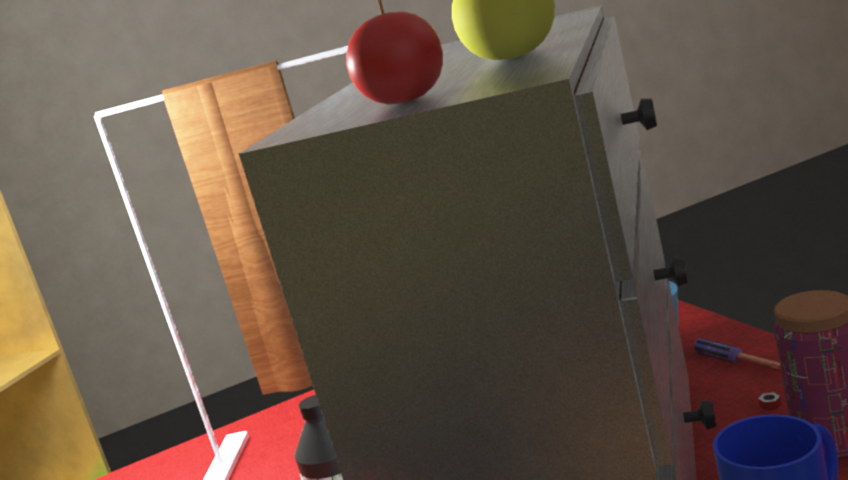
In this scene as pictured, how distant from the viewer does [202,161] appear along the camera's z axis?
3.692 ft

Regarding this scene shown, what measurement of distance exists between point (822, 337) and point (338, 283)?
0.47 metres

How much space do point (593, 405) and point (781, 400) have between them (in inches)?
18.26

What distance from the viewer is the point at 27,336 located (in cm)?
164.8

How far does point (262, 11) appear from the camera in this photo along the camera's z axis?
3.71 m

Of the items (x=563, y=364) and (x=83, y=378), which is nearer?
(x=563, y=364)

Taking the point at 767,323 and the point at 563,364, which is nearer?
the point at 563,364

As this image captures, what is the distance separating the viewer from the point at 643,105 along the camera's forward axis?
827 millimetres

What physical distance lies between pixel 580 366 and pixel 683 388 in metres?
0.36

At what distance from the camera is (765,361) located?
1.12 metres

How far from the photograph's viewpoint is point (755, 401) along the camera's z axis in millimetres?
1071

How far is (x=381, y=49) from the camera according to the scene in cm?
67.5

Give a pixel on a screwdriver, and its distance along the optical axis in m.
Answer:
(731,354), 1.160 m

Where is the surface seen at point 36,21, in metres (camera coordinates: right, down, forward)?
(-1.365, -0.770, 3.434)

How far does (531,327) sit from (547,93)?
16.4 centimetres

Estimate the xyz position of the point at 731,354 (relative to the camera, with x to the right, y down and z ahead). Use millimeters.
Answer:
(366, 136, 1160)

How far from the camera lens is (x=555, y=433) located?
2.295ft

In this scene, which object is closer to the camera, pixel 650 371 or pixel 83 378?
pixel 650 371
